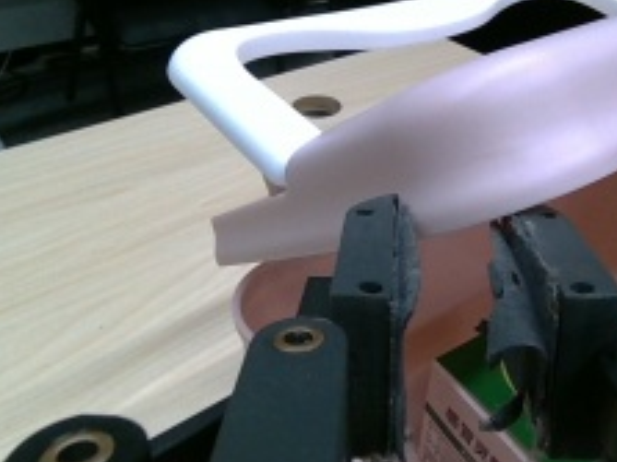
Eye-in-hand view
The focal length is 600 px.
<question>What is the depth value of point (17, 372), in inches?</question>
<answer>14.3 in.</answer>
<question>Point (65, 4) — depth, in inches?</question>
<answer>63.4 in.</answer>
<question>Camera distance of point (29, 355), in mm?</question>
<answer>372 mm.</answer>
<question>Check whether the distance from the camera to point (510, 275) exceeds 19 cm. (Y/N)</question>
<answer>N.</answer>
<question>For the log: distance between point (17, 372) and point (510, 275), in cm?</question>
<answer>34.1 cm.</answer>
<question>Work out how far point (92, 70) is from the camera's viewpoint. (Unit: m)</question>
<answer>2.070 m.</answer>
